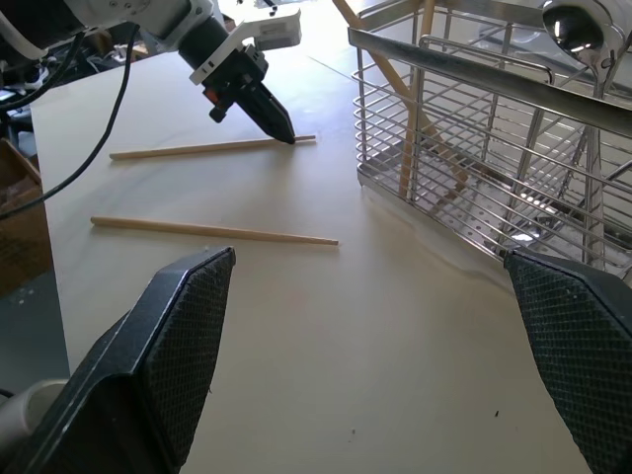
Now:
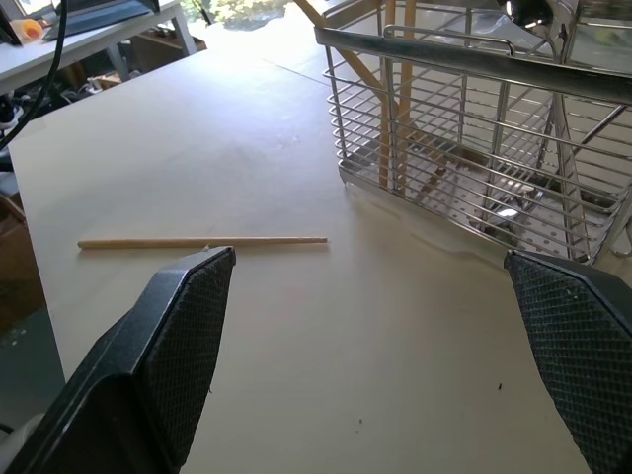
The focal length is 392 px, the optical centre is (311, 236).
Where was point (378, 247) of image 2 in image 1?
[389, 256]
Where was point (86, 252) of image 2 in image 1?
[98, 228]
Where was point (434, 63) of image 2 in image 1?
[467, 80]
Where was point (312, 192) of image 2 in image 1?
[328, 191]
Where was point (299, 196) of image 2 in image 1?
[315, 194]
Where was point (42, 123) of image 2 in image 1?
[67, 91]
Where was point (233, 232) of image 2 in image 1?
[245, 224]
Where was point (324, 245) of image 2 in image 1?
[334, 247]
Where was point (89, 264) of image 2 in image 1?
[101, 241]
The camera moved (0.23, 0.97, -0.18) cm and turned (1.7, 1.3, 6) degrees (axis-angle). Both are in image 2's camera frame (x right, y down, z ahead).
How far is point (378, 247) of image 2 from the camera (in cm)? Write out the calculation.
Match in image 1: (389, 256)
Lens distortion: small
With the camera's turn undone = (389, 256) rotated by (-1.7, -1.3, -6) degrees = (382, 260)
Shift in y = 260 - 247 = 13 px
Pixels from centre = 260 - 236 = 24 px
Depth = (focal length × move down - pixels from centre × move ahead) / shift = (392 × 0.97 - 24 × (-0.18)) / 13 = (380.24 - (-4.32)) / 13 = 384.56 / 13 = 29.6 cm
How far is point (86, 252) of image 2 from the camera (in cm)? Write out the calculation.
Match in image 1: (98, 228)
Lens distortion: small
With the camera's turn undone = (98, 228) rotated by (-1.7, -1.3, -6) degrees = (87, 263)
Shift in y = 263 - 252 = 11 px
Pixels from centre = 263 - 236 = 27 px
Depth = (focal length × move down - pixels from centre × move ahead) / shift = (392 × 0.97 - 27 × (-0.18)) / 11 = (380.24 - (-4.86)) / 11 = 385.1 / 11 = 35.0 cm
